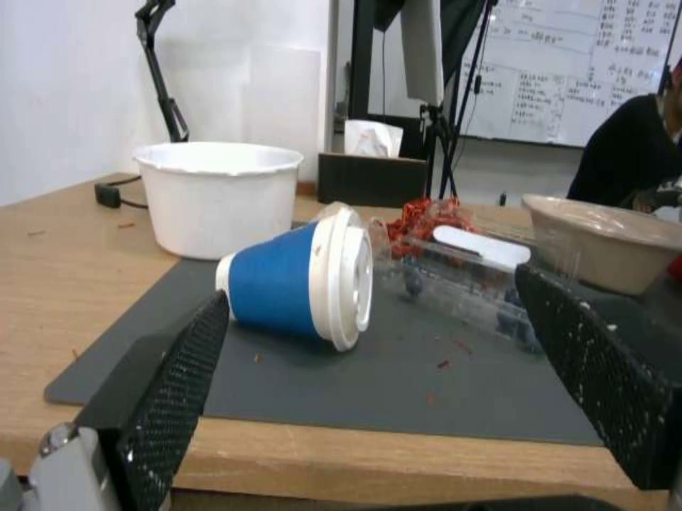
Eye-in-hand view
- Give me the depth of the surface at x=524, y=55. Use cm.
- Maybe 236.4 cm.
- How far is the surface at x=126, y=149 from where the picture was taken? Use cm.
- 79.8 cm.
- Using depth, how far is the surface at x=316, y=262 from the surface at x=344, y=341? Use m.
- They're about 0.051 m apart.
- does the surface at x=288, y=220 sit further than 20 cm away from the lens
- Yes
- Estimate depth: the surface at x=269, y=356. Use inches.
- It's roughly 11.0 in from the lens.
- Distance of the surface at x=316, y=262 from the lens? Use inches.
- It's roughly 9.9 in from the lens.
